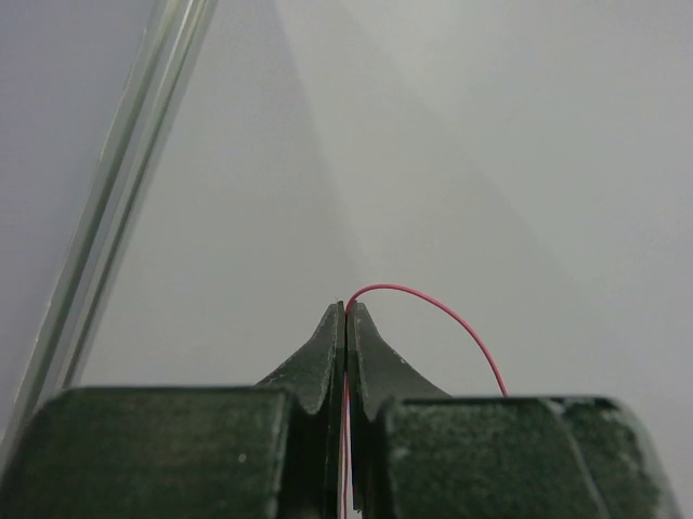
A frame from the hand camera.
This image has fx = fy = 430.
Work out how far the spot at pixel (592, 74) is from the camera's viewpoint. Roughly is fine.
=> 34 centimetres
The spot at pixel (117, 471) or the spot at pixel (49, 222), which one's closer?
=> the spot at pixel (117, 471)
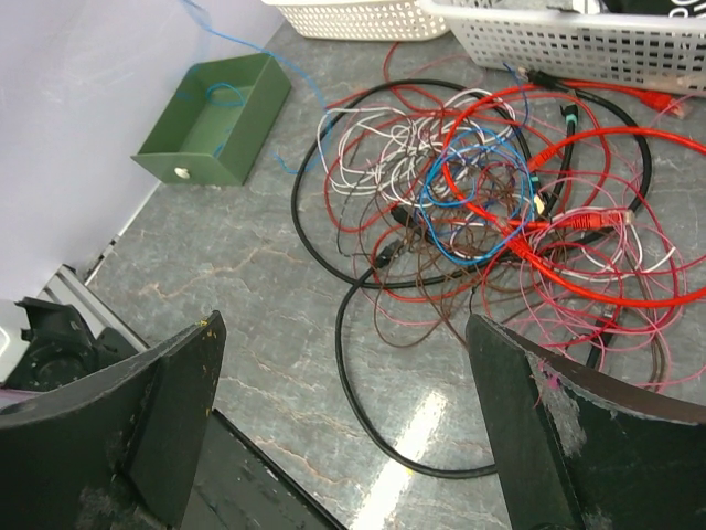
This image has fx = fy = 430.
Work out how far the spot at pixel (650, 367) is from the camera's viewpoint. Roughly is fine.
=> 31 centimetres
The spot at pixel (479, 119) or the spot at pixel (601, 470), which one's closer?
=> the spot at pixel (601, 470)
